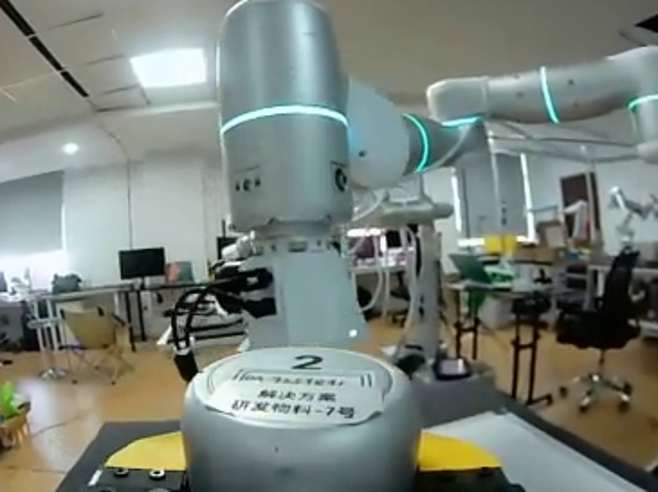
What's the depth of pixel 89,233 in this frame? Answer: 4.28 m
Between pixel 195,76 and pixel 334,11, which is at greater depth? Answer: pixel 195,76
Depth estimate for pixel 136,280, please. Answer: 4.28 m
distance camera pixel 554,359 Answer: 2.65 m
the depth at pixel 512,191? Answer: 4.54 m
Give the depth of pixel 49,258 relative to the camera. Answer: 4.05 m
